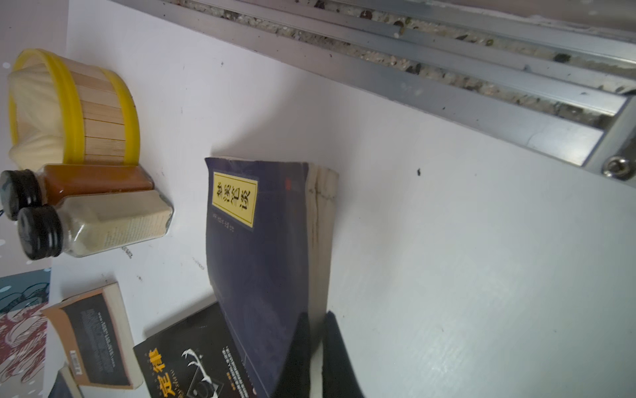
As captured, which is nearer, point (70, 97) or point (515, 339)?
point (515, 339)

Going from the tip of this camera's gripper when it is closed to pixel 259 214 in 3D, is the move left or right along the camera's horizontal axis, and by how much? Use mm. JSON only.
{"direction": "left", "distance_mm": 37}

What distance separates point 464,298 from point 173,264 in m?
0.31

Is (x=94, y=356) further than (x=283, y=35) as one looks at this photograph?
Yes

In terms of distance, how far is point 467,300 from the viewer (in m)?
0.15

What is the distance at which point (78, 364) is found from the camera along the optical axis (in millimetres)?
394

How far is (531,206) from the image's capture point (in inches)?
5.15

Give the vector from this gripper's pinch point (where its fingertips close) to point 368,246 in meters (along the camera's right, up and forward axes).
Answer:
(0.040, 0.015, 0.078)

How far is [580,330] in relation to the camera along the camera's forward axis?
0.13 metres

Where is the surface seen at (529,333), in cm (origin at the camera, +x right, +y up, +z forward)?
(13.1, -7.8, 13.6)

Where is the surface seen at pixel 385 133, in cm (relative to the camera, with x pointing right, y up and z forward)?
(5.0, 4.3, 16.0)

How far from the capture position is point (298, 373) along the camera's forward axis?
6.4 cm

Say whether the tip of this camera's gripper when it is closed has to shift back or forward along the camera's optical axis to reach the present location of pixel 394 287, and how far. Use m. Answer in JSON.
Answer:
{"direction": "forward", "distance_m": 0.073}

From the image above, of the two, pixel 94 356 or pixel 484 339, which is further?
pixel 94 356

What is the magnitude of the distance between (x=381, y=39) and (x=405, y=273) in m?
0.17

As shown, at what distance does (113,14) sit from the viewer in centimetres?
28.4

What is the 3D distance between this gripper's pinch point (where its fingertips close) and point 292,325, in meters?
0.03

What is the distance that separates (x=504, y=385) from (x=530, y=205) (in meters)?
0.11

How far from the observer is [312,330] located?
0.09 meters

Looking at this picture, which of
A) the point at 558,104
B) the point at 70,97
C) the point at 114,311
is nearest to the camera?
the point at 558,104

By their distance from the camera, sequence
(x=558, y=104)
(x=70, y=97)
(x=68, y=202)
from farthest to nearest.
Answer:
(x=70, y=97), (x=68, y=202), (x=558, y=104)

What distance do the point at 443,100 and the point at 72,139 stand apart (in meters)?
0.35

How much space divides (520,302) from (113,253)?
0.48 m

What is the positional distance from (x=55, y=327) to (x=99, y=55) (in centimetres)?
44.8

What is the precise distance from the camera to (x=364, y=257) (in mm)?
176

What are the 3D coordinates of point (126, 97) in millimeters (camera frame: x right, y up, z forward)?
(-236, 115, 276)

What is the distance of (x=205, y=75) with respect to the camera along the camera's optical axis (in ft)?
0.74
